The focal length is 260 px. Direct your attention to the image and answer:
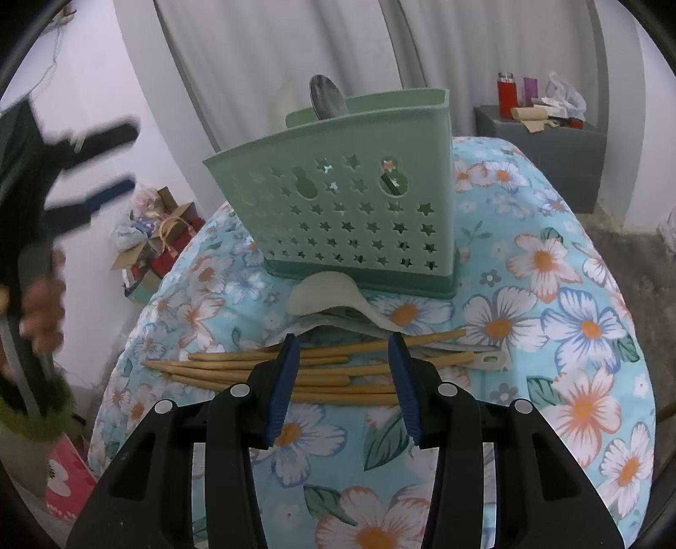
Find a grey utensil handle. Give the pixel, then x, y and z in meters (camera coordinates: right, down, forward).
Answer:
(486, 359), at (0.089, 0.052, 0.142)

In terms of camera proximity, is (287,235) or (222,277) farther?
(222,277)

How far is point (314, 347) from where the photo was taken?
0.181 m

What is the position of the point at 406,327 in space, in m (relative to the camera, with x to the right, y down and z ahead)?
(0.042, 0.035, 0.176)

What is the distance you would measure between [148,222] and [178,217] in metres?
0.211

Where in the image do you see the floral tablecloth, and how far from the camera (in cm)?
(549, 295), 14.4 cm

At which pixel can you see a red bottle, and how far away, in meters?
[507, 95], 0.638 meters

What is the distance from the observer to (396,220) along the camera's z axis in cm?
15.5

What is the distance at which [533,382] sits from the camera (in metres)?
0.118

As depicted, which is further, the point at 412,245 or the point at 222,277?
the point at 222,277

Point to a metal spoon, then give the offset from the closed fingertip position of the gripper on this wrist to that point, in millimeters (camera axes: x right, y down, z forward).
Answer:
(325,99), offset (-12, -135, -10)

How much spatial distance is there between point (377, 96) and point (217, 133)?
1.433 m

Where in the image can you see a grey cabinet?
(549, 135)

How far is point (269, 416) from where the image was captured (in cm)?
6.8

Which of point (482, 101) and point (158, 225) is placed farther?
point (158, 225)

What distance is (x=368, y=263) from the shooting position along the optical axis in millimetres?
198

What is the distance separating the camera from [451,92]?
2.666 ft

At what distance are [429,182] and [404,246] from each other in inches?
2.16

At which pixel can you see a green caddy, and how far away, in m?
(338, 202), 0.162 m

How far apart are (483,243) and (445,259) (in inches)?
2.58

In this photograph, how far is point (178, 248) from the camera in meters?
1.065

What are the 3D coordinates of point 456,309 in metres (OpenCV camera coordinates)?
(0.080, 0.023, 0.175)

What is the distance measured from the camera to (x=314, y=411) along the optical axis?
0.152 m
